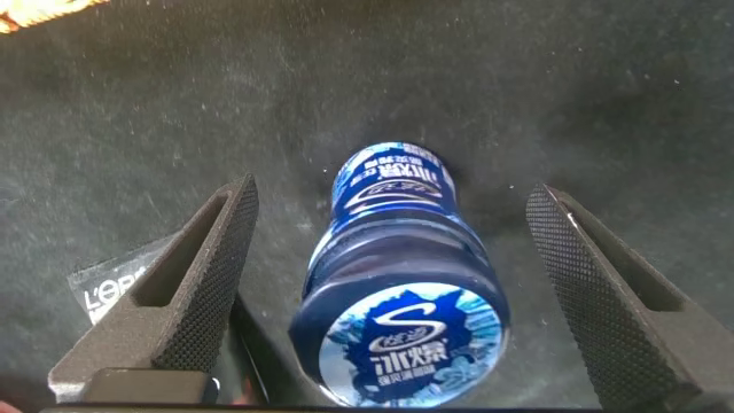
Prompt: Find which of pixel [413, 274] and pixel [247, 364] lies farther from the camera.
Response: pixel [247, 364]

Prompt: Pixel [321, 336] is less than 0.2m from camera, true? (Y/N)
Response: Y

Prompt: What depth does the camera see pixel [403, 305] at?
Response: 0.074m

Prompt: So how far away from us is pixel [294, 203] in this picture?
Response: 0.157m

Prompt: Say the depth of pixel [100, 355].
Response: 0.069m

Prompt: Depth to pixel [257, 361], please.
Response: 0.196m

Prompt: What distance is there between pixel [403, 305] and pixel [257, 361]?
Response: 0.152m

